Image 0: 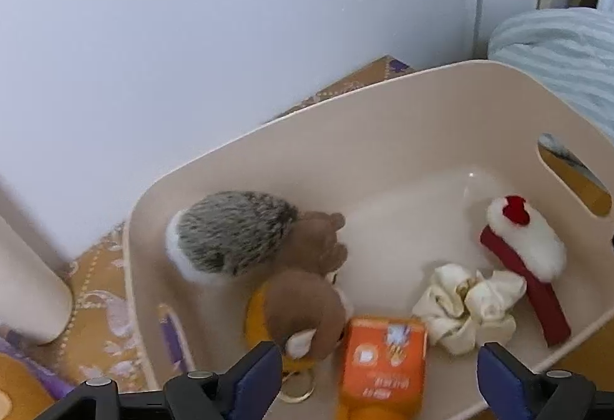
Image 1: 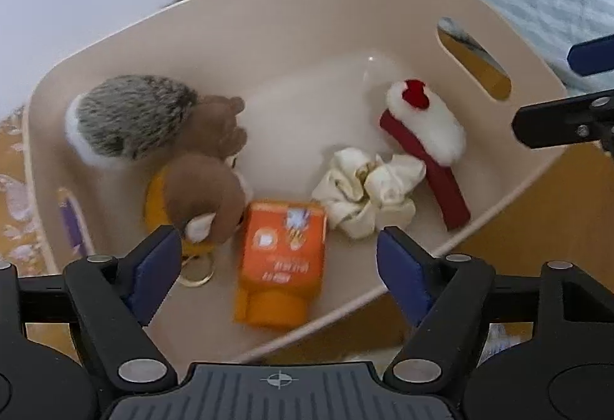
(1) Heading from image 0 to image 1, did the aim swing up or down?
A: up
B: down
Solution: B
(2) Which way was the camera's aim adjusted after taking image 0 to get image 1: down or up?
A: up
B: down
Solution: B
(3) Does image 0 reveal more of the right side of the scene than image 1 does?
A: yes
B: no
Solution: B
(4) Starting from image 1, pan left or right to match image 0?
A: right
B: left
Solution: B
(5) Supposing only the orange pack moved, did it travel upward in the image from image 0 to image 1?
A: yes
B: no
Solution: A
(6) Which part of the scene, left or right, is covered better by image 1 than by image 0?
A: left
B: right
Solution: B
